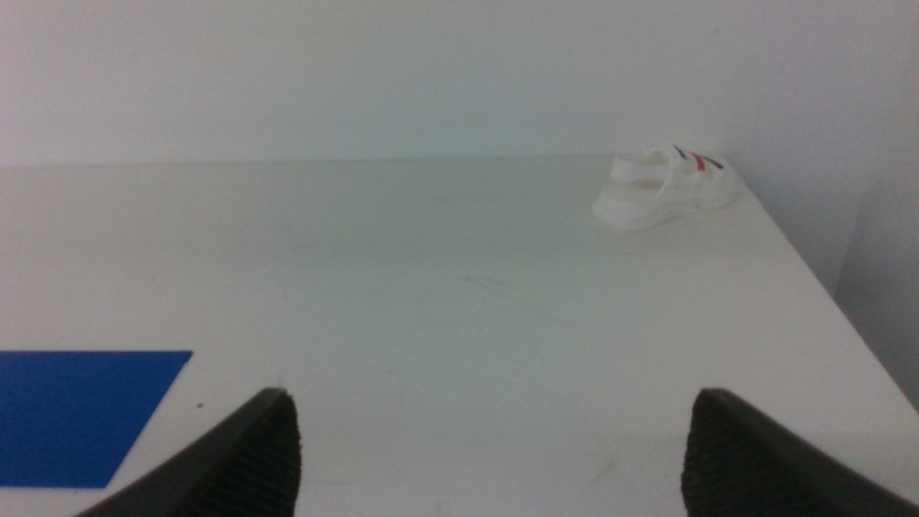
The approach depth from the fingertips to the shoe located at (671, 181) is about 37.8cm.
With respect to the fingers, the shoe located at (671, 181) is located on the right.
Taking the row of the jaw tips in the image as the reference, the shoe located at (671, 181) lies above it.
